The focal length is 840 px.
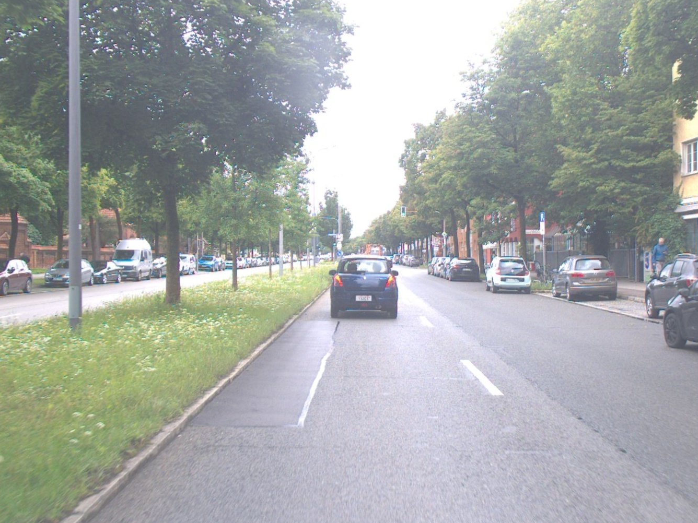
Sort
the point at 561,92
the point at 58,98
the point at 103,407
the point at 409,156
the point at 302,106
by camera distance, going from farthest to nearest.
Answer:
the point at 409,156 → the point at 561,92 → the point at 302,106 → the point at 58,98 → the point at 103,407

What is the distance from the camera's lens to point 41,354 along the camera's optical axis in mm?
9963

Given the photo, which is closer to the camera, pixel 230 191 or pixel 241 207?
pixel 230 191

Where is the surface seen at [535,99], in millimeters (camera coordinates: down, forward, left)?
(-8713, 47229, -10533)

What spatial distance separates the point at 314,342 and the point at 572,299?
17.5 metres

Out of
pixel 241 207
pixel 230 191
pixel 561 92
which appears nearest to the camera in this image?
pixel 230 191

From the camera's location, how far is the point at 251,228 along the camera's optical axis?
27.7 meters

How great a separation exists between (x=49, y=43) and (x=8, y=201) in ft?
92.9

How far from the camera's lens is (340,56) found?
1689cm

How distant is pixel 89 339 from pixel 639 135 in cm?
3301

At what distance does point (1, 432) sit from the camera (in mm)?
6255

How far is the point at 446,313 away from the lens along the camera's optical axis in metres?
22.0

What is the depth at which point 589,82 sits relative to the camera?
127 feet

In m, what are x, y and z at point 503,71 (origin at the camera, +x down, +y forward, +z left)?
(-9.47, 43.80, -8.10)

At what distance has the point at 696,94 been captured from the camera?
1641 centimetres

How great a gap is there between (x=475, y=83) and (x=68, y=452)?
41114 mm

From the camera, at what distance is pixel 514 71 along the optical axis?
43380 millimetres

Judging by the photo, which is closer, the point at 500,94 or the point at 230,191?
the point at 230,191

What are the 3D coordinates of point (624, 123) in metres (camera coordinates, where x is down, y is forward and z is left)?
(-5.95, 37.80, -12.49)

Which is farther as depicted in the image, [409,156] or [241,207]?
[409,156]

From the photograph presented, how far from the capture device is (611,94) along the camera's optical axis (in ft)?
144

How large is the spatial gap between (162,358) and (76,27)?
208 inches

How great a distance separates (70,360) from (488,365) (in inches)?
215
